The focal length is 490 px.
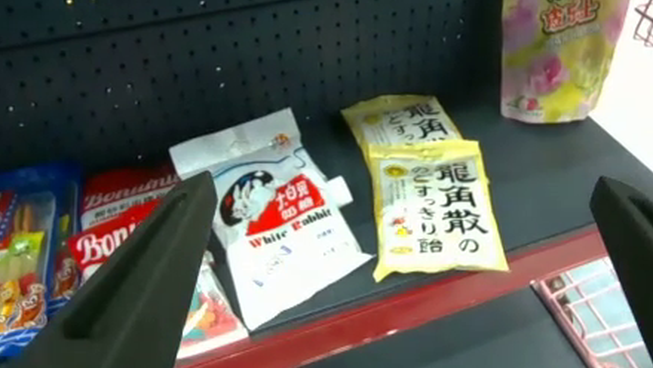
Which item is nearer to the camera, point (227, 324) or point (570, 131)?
point (227, 324)

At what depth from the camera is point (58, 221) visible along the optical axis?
1.737 ft

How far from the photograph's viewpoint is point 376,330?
1.527 feet

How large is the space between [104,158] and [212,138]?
157mm

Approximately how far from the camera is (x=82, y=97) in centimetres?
55.0

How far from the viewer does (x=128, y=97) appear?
566mm

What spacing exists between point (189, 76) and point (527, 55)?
0.41 metres

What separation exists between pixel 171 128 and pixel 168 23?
0.13 metres

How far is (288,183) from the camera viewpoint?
20.12 inches

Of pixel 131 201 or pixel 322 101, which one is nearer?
pixel 131 201

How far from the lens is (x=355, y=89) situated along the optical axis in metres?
0.65

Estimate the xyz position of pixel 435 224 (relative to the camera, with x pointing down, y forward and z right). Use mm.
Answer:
(42, 488, 111)

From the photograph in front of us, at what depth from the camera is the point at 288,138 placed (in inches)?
22.12

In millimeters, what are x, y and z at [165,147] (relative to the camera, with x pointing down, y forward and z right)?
(-43, 620, -197)

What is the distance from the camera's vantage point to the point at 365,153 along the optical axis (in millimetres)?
593

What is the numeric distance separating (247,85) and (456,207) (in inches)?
11.31

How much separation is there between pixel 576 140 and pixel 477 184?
18.8cm

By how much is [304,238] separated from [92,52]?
0.29m

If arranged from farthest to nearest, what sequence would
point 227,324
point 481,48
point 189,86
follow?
point 481,48
point 189,86
point 227,324

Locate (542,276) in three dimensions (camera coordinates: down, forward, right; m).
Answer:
(0.099, 0.494, 0.229)

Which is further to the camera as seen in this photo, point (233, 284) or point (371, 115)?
point (371, 115)

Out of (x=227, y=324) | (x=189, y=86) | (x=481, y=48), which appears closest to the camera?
(x=227, y=324)

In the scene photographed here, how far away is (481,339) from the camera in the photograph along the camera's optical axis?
0.81m
